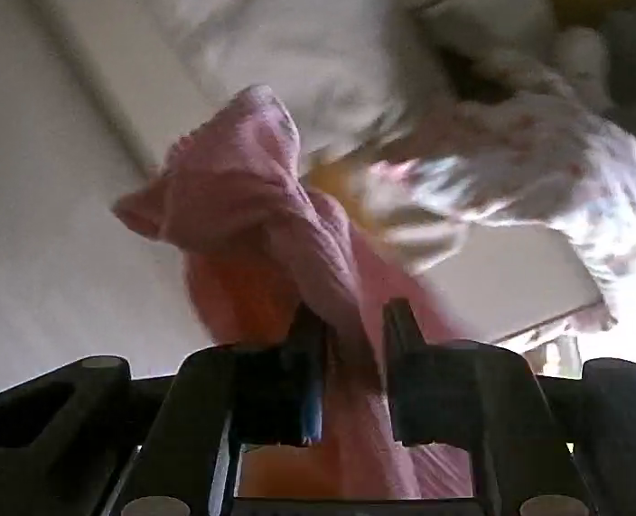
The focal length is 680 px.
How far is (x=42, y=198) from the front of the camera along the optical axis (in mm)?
884

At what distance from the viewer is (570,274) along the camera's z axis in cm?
97.3

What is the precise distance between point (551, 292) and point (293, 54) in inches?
20.70

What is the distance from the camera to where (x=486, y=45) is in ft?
4.37

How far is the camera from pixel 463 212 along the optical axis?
917 mm

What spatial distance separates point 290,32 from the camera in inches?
33.34

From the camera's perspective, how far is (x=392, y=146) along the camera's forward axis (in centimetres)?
91.3

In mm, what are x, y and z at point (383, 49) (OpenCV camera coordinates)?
(97, -309, 971)

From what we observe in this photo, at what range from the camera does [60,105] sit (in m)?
0.94

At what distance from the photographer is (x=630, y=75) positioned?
137.1 centimetres

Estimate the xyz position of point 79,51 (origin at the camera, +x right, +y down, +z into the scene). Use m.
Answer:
(-0.362, -0.298, 0.938)

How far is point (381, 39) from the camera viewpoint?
97.7cm

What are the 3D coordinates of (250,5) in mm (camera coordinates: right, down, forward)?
(-90, -324, 833)
